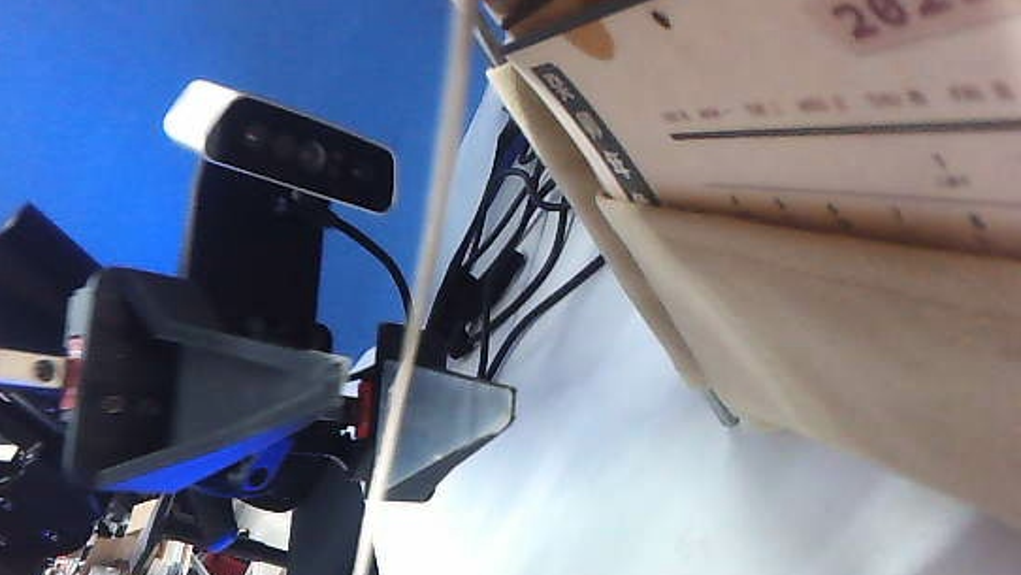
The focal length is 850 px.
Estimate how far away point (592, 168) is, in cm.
19.7
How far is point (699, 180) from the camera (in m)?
0.16
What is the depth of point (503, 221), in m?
0.51
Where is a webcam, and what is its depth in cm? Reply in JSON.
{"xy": [243, 132], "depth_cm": 25.6}
